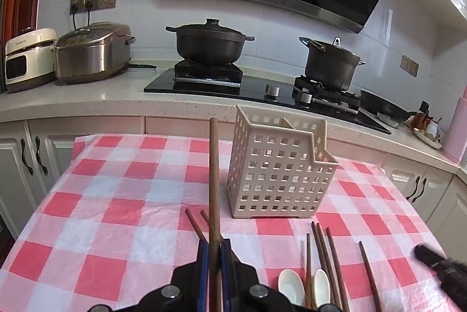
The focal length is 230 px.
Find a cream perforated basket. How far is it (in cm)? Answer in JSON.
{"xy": [281, 169], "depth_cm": 29.3}
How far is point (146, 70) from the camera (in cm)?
82.2
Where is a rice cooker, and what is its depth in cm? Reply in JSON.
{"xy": [91, 51], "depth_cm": 56.7}
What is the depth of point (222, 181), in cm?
41.9
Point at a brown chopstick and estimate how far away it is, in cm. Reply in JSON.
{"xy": [214, 184], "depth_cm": 15.7}
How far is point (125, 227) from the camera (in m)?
0.301
